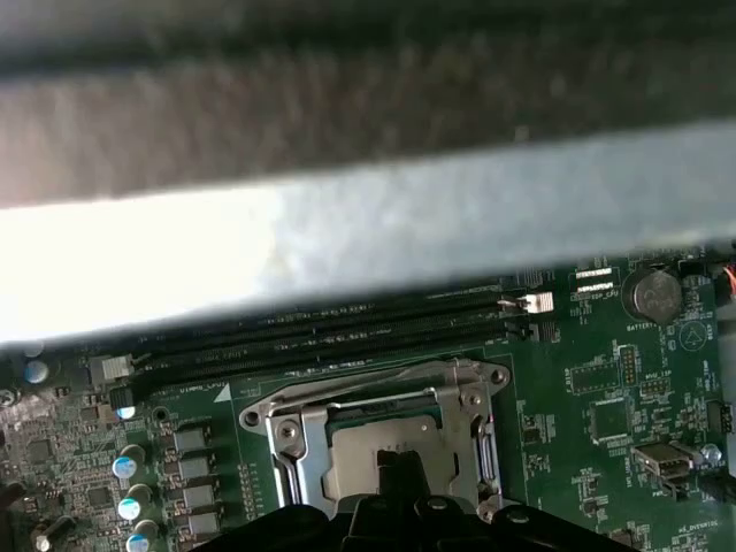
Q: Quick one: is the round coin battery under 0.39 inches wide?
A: No
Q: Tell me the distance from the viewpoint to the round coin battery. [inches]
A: 6.9 inches
